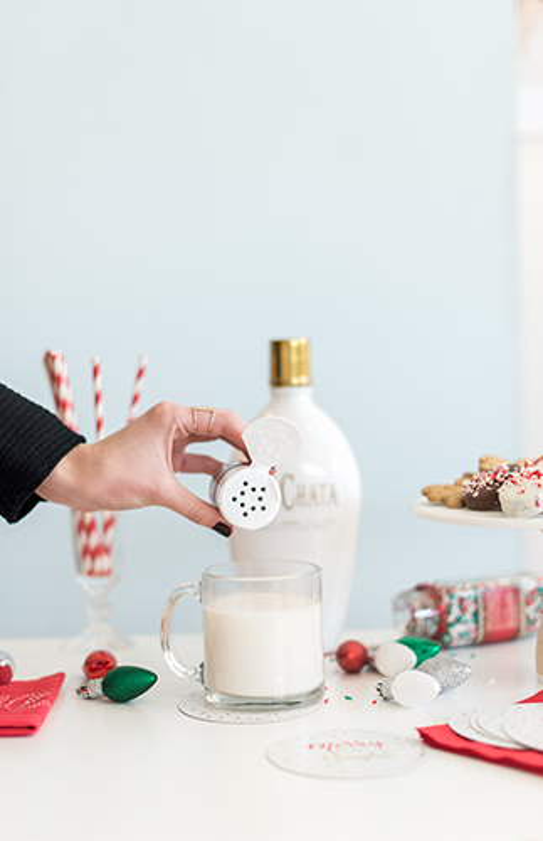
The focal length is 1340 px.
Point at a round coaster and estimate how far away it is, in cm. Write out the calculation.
Position in the image: (347, 754)
Edge pixels: (266, 754), (424, 751)
Apparent span = sqrt((424 - 266)**2 + (754 - 751)**2) = 158 px
Physical span ~ 10.0 cm
Distance from the camera = focal length * physical span / apparent span = 1340 * 10.0 / 158 = 84.8 cm
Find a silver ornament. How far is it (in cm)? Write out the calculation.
Position in the image: (437, 671)
Edge pixels: (375, 688), (471, 668)
Apparent span = sqrt((471 - 375)**2 + (688 - 668)**2) = 98 px
Physical span ~ 7.0 cm
Distance from the camera = focal length * physical span / apparent span = 1340 * 7.0 / 98 = 95.7 cm
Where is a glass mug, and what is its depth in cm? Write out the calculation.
Position in the image: (256, 634)
Edge pixels: (236, 562), (276, 710)
Apparent span = sqrt((276 - 236)**2 + (710 - 562)**2) = 153 px
Physical span ~ 10.6 cm
Distance from the camera = focal length * physical span / apparent span = 1340 * 10.6 / 153 = 92.8 cm
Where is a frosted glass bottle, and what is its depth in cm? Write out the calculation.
Position in the image: (310, 490)
Edge pixels: (296, 338), (326, 648)
Apparent span = sqrt((326 - 296)**2 + (648 - 338)**2) = 311 px
Physical span ~ 25.4 cm
Distance from the camera = focal length * physical span / apparent span = 1340 * 25.4 / 311 = 109.4 cm
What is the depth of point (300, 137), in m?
1.35
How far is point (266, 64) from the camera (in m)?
1.34
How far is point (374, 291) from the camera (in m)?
1.36
